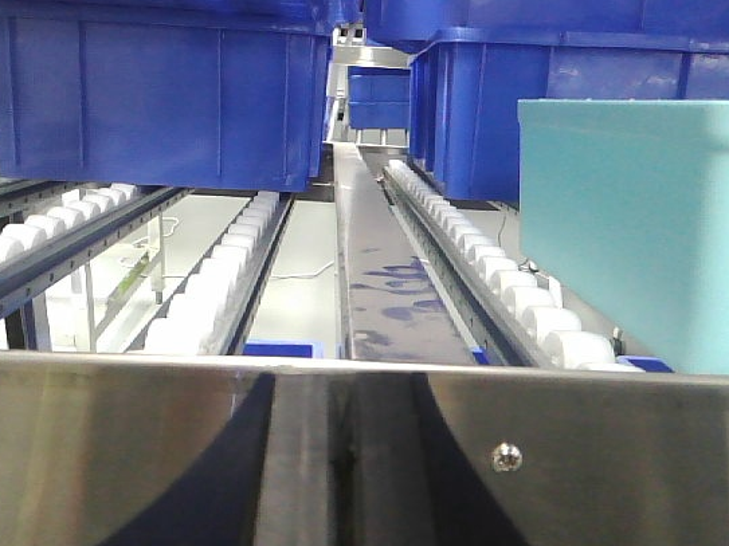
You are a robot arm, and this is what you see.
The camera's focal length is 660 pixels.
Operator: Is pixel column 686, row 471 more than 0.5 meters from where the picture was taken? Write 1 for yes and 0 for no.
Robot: 0
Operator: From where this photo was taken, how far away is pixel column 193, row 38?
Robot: around 0.604 meters
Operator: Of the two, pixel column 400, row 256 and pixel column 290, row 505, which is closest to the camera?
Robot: pixel column 290, row 505
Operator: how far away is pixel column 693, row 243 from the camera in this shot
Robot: around 0.239 meters
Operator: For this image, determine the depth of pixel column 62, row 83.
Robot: around 0.612 meters
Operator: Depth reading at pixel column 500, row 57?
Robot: around 0.635 meters
